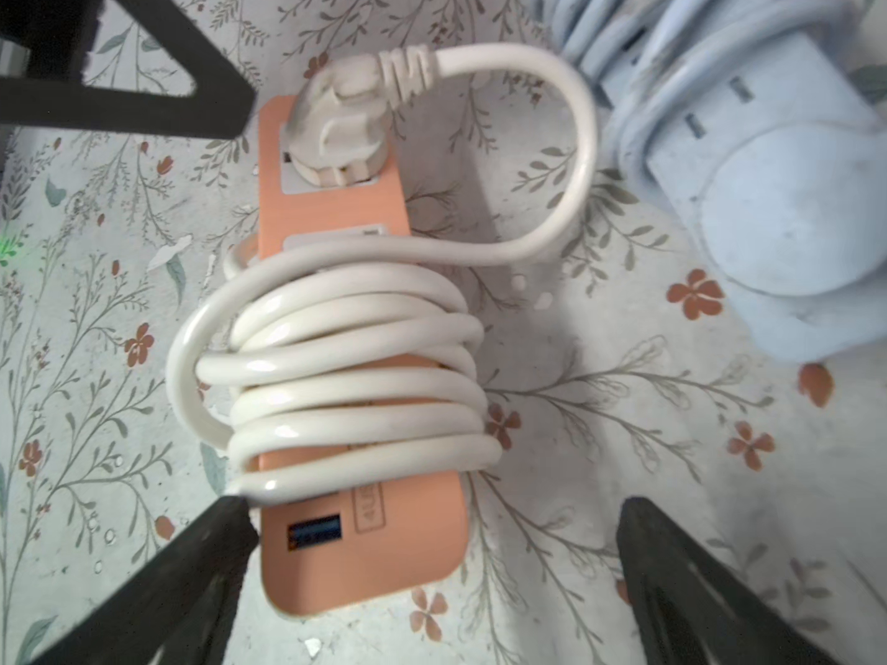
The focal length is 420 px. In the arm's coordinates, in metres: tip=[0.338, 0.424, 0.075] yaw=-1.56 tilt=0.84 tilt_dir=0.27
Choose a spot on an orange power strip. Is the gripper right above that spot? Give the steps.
Orange power strip: pixel (358, 575)
Where the gripper would land: (439, 522)
Error right in the picture ≈ -0.017 m
Error up in the picture ≈ -0.011 m
Picture right, in the arm's axes = (cos(yaw), sin(yaw)) = (cos(-1.56), sin(-1.56)) = (0.011, -1.000)
Picture up, in the arm's axes = (-sin(yaw), cos(yaw)) = (1.000, 0.011)
Move = error right × picture right + error up × picture up = -0.017 × (0.011, -1.000) + (-0.011) × (1.000, 0.011) = (-0.011, 0.017) m
New position = tip + move = (0.338, 0.424) + (-0.011, 0.017) = (0.327, 0.441) m
Distance to move = √((-0.011)² + 0.017²) = 0.02025 m
Lined up (within 0.02 m)? 0.02025 ≥ 0.02, so no
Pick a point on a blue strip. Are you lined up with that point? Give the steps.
Blue strip: pixel (797, 211)
Where the gripper would land: (439, 522)
Error right in the picture ≈ 0.083 m
Error up in the picture ≈ 0.062 m
Picture right, in the arm's axes = (cos(yaw), sin(yaw)) = (cos(-1.56), sin(-1.56)) = (0.011, -1.000)
Picture up, in the arm's axes = (-sin(yaw), cos(yaw)) = (1.000, 0.011)
Move = error right × picture right + error up × picture up = 0.083 × (0.011, -1.000) + 0.062 × (1.000, 0.011) = (0.063, -0.082) m
New position = tip + move = (0.338, 0.424) + (0.063, -0.082) = (0.401, 0.342) m
Distance to move = √(0.063² + (-0.082)²) = 0.103 m
Lined up (within 0.02 m)? 0.103 ≥ 0.02, so no
